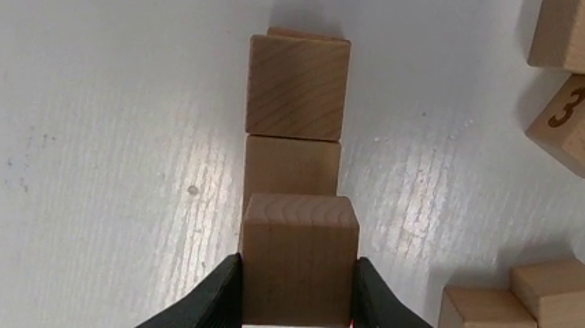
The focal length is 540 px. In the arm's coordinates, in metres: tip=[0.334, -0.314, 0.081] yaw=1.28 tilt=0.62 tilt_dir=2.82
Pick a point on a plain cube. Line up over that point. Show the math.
Plain cube: at (488, 321)
Going straight down, the gripper lands at: (298, 266)
Offset right in the image ≈ 0.072 m
Offset up in the image ≈ -0.041 m
Image right, in the arm's axes = (cos(yaw), sin(yaw)) = (cos(1.28), sin(1.28)) = (0.287, 0.958)
Image up, in the arm's axes = (-sin(yaw), cos(yaw)) = (-0.958, 0.287)
Move = offset right × image right + offset up × image up = 0.072 × (0.287, 0.958) + (-0.041) × (-0.958, 0.287) = (0.060, 0.057) m
Goal = tip + move = (0.334, -0.314) + (0.060, 0.057) = (0.394, -0.257) m
Length of the move = √(0.060² + 0.057²) = 0.083 m
Already lined up (within 0.02 m)? 0.083 ≥ 0.02, so no
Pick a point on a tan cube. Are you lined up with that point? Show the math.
Tan cube: at (570, 301)
Going straight down, the gripper lands at: (298, 266)
Offset right in the image ≈ 0.102 m
Offset up in the image ≈ -0.032 m
Image right, in the arm's axes = (cos(yaw), sin(yaw)) = (cos(1.28), sin(1.28)) = (0.287, 0.958)
Image up, in the arm's axes = (-sin(yaw), cos(yaw)) = (-0.958, 0.287)
Move = offset right × image right + offset up × image up = 0.102 × (0.287, 0.958) + (-0.032) × (-0.958, 0.287) = (0.060, 0.089) m
Goal = tip + move = (0.334, -0.314) + (0.060, 0.089) = (0.394, -0.225) m
Length of the move = √(0.060² + 0.089²) = 0.107 m
Lined up (within 0.02 m)? 0.107 ≥ 0.02, so no
